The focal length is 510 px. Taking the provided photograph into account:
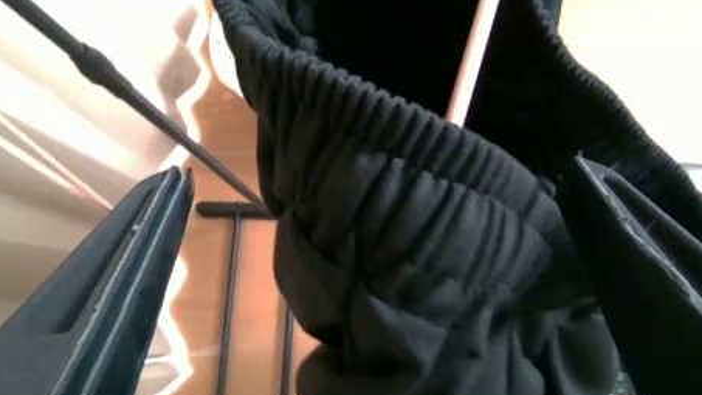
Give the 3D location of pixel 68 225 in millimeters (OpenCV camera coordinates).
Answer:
(-495, 49, 867)

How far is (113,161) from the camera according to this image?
98.9 centimetres

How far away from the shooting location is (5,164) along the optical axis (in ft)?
2.367

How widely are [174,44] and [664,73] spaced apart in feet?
4.008

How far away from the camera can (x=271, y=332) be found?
1.274 metres

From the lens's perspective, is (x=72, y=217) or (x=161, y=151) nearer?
(x=72, y=217)

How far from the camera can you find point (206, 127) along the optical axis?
4.660ft

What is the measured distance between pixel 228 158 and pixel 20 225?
2.157ft

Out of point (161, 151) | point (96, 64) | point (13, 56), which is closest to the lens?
point (96, 64)

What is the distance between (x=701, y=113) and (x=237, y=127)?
1.161m

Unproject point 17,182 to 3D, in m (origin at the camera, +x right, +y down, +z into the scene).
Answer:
(-0.505, -0.023, 0.747)

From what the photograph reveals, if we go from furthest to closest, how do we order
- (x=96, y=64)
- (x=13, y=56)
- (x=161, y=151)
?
(x=161, y=151)
(x=13, y=56)
(x=96, y=64)

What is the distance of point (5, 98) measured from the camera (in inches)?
28.17

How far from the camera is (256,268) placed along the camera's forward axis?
1315mm

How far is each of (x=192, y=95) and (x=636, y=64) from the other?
45.50 inches

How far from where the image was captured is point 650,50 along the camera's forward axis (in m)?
1.270

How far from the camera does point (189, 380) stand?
1.266 m

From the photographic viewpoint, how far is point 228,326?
1.283 metres

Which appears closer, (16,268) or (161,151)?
(16,268)

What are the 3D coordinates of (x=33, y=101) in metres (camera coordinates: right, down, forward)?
(-0.494, -0.149, 0.767)

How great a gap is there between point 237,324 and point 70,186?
582mm

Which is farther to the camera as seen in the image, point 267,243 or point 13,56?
point 267,243

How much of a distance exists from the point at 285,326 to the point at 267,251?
0.201 metres
